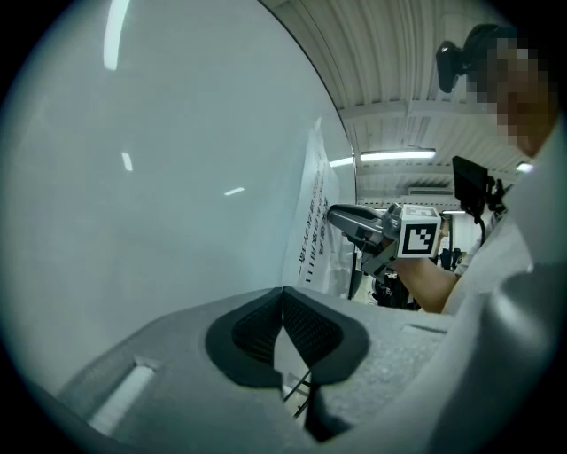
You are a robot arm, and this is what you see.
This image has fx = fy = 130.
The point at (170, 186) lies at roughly 2.4 inches from the camera.
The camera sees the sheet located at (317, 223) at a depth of 8.3 inches.
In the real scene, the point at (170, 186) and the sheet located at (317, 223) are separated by 7.6 inches, point to point.
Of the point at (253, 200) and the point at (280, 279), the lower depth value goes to the point at (253, 200).
